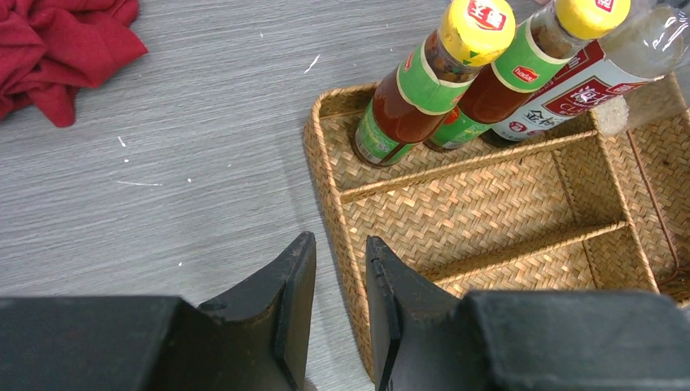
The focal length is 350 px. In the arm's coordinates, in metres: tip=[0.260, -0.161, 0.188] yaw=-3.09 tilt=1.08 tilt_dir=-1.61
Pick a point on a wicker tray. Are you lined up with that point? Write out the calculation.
Wicker tray: pixel (508, 219)
Going straight down, the gripper lands at: (309, 254)
Offset right in the image: about 0.198 m
Offset up in the image: about 0.037 m
Image right, in the arm's axes = (cos(yaw), sin(yaw)) = (cos(-3.09), sin(-3.09)) = (-0.999, -0.052)
Image up, in the arm's axes = (-sin(yaw), cos(yaw)) = (0.052, -0.999)
Move = offset right * image right + offset up * image up = 0.198 * (-0.999, -0.052) + 0.037 * (0.052, -0.999) = (-0.196, -0.047) m
Goal = tip + move = (0.260, -0.161) + (-0.196, -0.047) = (0.064, -0.208) m
Distance to move = sqrt((-0.196)^2 + (-0.047)^2) = 0.202 m
Lined up (within 0.02 m)? 0.202 >= 0.02, so no
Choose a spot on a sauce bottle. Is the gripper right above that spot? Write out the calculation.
Sauce bottle: pixel (420, 91)
Going straight down, the gripper lands at: (309, 254)
Offset right in the image: about 0.049 m
Offset up in the image: about 0.086 m
Image right, in the arm's axes = (cos(yaw), sin(yaw)) = (cos(-3.09), sin(-3.09)) = (-0.999, -0.052)
Image up, in the arm's axes = (-sin(yaw), cos(yaw)) = (0.052, -0.999)
Move = offset right * image right + offset up * image up = 0.049 * (-0.999, -0.052) + 0.086 * (0.052, -0.999) = (-0.044, -0.088) m
Goal = tip + move = (0.260, -0.161) + (-0.044, -0.088) = (0.216, -0.249) m
Distance to move = sqrt((-0.044)^2 + (-0.088)^2) = 0.098 m
Lined up (within 0.02 m)? 0.098 >= 0.02, so no
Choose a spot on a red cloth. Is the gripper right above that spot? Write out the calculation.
Red cloth: pixel (67, 41)
Going straight down, the gripper lands at: (309, 254)
Offset right in the image: about -0.193 m
Offset up in the image: about 0.158 m
Image right, in the arm's axes = (cos(yaw), sin(yaw)) = (cos(-3.09), sin(-3.09)) = (-0.999, -0.052)
Image up, in the arm's axes = (-sin(yaw), cos(yaw)) = (0.052, -0.999)
Move = offset right * image right + offset up * image up = -0.193 * (-0.999, -0.052) + 0.158 * (0.052, -0.999) = (0.201, -0.148) m
Goal = tip + move = (0.260, -0.161) + (0.201, -0.148) = (0.461, -0.309) m
Distance to move = sqrt(0.201^2 + (-0.148)^2) = 0.250 m
Lined up (within 0.02 m)? 0.250 >= 0.02, so no
